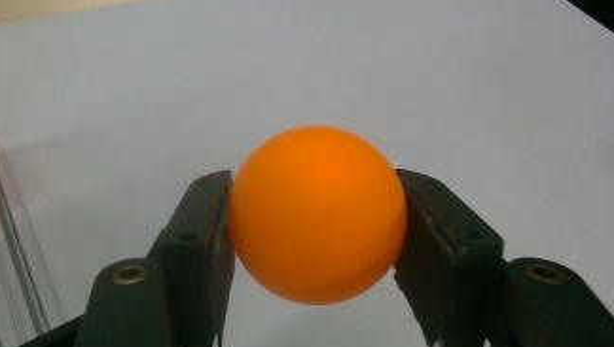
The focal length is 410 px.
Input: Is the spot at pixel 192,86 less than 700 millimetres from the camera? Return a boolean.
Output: true
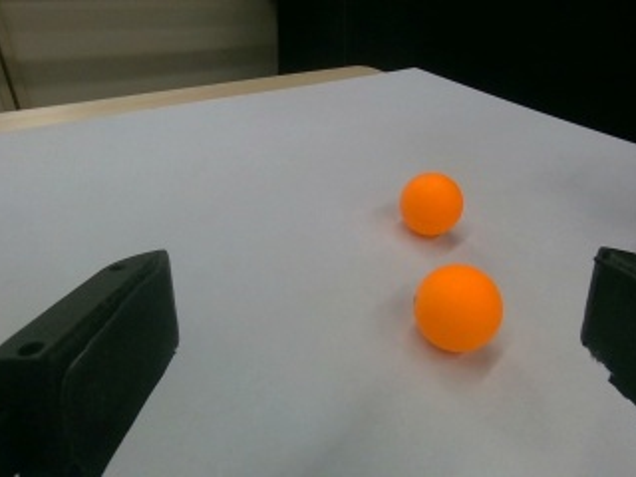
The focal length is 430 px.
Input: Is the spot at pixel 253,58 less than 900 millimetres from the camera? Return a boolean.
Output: false
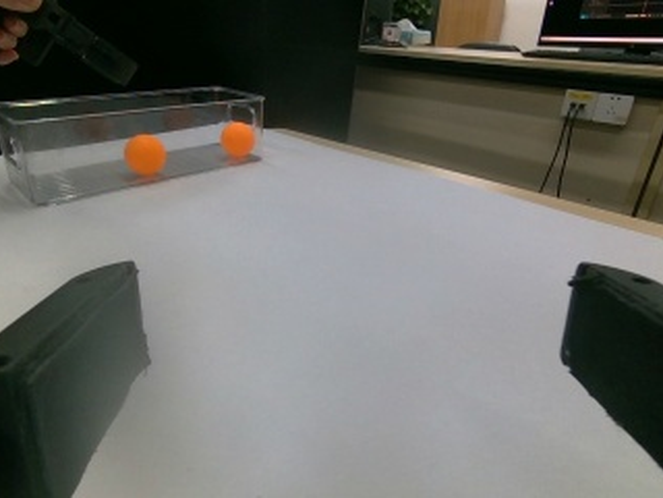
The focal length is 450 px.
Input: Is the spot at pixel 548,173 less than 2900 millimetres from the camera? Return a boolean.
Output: true
